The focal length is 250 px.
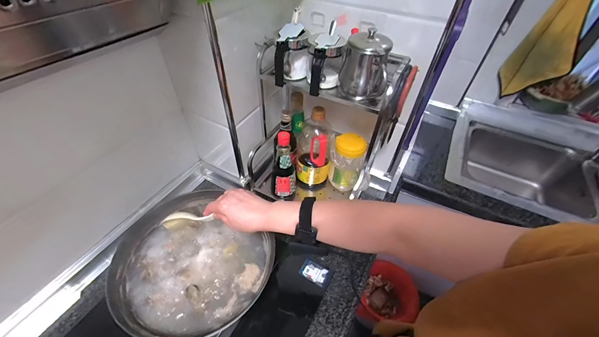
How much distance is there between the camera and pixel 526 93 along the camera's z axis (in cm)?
107.6

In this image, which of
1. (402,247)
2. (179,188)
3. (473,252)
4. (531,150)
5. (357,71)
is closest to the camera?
(473,252)

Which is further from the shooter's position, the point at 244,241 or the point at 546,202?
the point at 546,202

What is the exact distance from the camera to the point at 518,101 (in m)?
1.125

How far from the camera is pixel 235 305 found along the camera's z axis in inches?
18.53

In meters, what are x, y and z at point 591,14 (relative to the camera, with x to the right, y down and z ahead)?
(1.176, -0.620, 1.027)

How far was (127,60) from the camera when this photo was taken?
0.678 m

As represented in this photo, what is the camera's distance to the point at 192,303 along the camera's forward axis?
47.8cm

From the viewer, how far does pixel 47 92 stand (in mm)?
619

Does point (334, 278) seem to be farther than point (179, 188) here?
No

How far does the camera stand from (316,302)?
80.0 cm

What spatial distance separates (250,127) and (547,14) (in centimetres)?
104.3

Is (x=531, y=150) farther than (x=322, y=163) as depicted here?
Yes

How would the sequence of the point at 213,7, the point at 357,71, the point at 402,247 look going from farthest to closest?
the point at 213,7 → the point at 357,71 → the point at 402,247

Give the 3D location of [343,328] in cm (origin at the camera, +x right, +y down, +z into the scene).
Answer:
(9.6, 35.1, 55.8)

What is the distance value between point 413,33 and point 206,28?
417mm

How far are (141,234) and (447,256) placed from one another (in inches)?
22.75

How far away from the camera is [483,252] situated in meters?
0.278

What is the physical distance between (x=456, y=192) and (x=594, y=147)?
0.827 metres

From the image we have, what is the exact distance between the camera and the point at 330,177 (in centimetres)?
79.2

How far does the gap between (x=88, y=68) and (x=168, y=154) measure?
0.965ft

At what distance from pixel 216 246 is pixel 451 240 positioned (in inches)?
17.68

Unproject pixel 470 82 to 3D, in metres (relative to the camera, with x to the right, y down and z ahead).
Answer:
(0.968, -0.484, 1.442)
